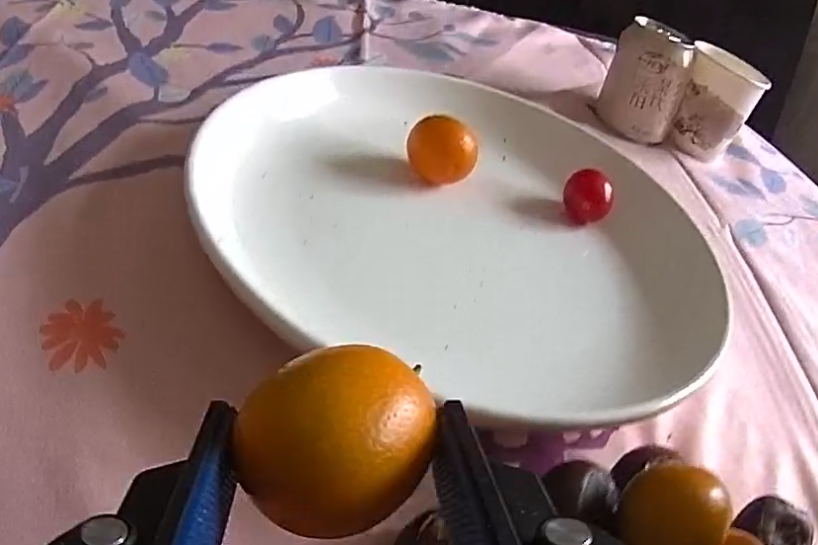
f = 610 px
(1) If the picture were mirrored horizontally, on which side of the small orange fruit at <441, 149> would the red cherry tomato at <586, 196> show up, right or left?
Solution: left
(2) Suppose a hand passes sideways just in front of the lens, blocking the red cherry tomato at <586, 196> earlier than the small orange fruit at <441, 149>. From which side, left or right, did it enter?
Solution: right
